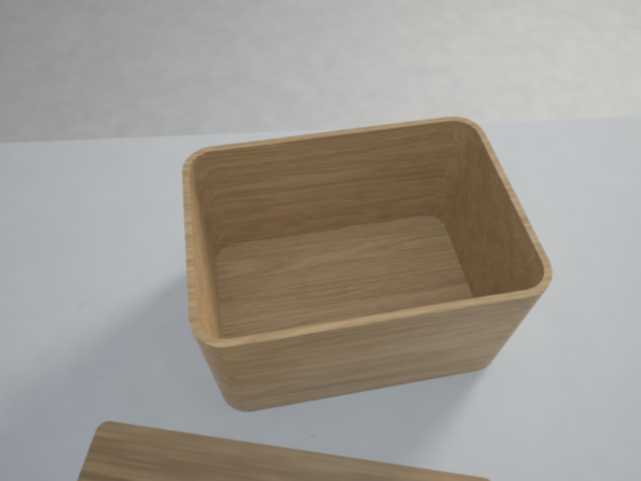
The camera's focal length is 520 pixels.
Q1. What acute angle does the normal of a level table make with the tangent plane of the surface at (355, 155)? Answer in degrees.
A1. 0

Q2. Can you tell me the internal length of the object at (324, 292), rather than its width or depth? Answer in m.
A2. 0.21

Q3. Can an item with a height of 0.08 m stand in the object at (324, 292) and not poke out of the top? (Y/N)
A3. Y.

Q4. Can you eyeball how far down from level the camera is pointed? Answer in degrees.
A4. 56

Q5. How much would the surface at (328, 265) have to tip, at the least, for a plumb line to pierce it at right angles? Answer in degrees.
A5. 0

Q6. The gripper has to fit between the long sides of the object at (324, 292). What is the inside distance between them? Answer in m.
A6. 0.15

